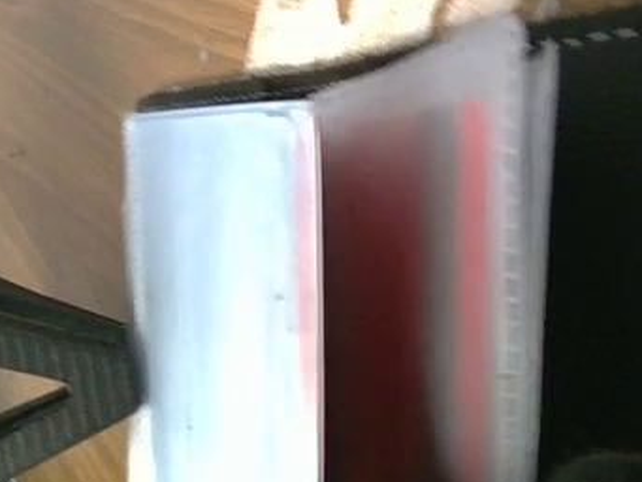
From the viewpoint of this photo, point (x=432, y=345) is 3.4 inches away.
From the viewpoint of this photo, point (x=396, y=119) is 3.5 inches away.
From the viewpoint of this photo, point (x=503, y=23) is 3.9 inches away.
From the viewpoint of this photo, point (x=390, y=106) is 3.6 inches away.
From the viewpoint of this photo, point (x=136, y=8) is 7.4 inches away.
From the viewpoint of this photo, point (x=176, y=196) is 5.9 inches away.
